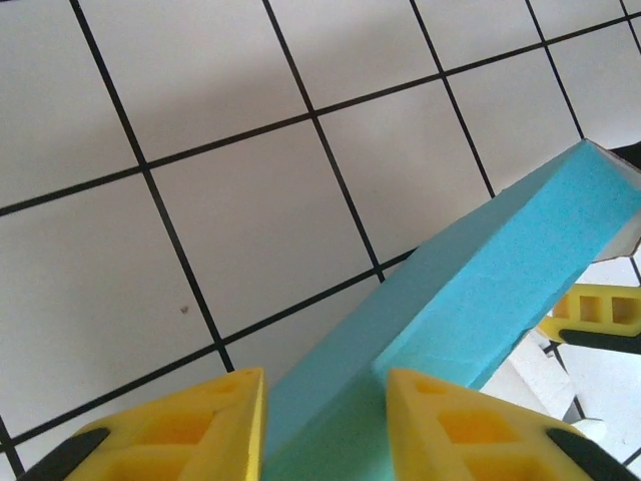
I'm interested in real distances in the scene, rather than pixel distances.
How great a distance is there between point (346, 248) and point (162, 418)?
17.1 centimetres

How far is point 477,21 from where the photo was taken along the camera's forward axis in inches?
11.04

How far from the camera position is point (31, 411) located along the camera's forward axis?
0.590ft

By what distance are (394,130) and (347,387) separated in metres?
0.194

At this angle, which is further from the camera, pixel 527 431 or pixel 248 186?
pixel 248 186

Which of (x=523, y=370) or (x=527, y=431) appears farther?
(x=523, y=370)

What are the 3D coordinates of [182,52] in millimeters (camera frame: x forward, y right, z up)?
(217, -75, 105)

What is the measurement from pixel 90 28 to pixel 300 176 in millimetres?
133

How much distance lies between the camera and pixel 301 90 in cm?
23.5

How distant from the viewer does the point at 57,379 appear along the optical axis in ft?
0.603

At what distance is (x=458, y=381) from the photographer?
0.329 feet

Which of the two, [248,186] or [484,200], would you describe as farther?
[484,200]

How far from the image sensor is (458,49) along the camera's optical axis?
27.3 cm

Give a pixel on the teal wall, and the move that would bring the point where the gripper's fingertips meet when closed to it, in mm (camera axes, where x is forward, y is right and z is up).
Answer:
(501, 271), offset (16, 50, 26)

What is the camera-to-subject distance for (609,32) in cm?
32.0

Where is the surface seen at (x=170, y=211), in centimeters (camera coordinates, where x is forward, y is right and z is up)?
(20.7, -7.7, 1.6)

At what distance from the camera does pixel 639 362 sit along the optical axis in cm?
29.3
